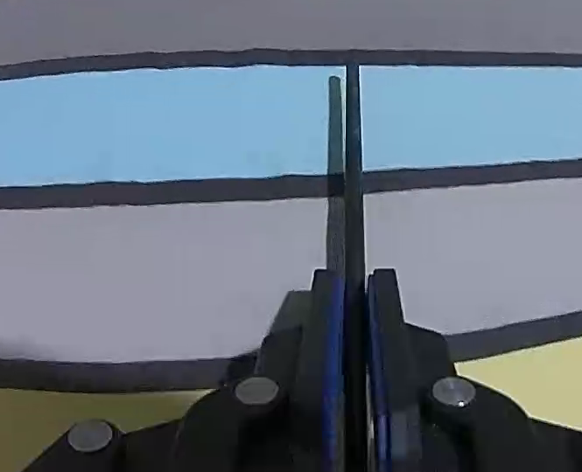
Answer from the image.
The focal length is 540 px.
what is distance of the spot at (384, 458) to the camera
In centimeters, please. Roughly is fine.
8 cm
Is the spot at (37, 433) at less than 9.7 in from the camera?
yes
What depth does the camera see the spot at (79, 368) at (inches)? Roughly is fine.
5 in
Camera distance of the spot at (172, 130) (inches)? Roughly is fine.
6 in
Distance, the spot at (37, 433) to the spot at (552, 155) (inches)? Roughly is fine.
7 in
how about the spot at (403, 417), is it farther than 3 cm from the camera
yes
